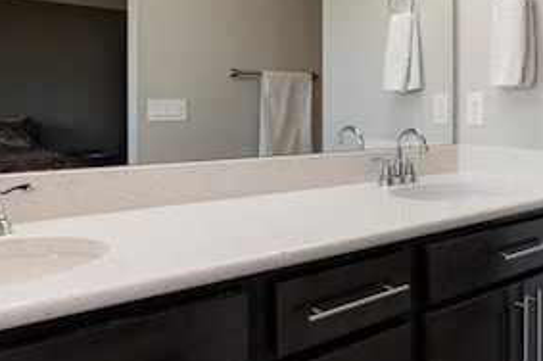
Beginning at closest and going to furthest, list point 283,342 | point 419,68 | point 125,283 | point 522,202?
point 125,283 → point 283,342 → point 522,202 → point 419,68

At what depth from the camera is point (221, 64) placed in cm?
169

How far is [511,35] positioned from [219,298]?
4.43ft

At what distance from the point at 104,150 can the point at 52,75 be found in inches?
8.5

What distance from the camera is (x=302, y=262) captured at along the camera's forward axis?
1.04 meters

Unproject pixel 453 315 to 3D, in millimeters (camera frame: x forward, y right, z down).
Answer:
(1284, 427, 312)

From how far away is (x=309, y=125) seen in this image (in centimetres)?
184

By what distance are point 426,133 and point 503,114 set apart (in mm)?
303

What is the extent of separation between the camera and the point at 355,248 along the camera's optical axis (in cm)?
111

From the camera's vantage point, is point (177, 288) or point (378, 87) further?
point (378, 87)

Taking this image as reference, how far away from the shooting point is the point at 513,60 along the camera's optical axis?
174cm

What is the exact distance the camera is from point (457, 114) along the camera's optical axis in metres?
2.10

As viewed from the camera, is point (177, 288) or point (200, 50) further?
point (200, 50)

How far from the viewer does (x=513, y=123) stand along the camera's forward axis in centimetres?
188

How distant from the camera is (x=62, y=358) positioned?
0.85 m

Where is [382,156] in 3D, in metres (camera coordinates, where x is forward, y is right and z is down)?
(1.98, 0.41, -0.09)

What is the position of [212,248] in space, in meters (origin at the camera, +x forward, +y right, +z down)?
(1.06, -0.10, 0.12)

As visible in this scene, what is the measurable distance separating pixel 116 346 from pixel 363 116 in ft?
4.29

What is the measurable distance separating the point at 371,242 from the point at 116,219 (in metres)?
0.62

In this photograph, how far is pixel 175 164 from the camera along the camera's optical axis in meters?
1.59

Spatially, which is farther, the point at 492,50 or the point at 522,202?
the point at 492,50

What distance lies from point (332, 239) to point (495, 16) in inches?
46.1

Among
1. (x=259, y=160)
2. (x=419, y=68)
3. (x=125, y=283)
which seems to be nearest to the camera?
(x=125, y=283)
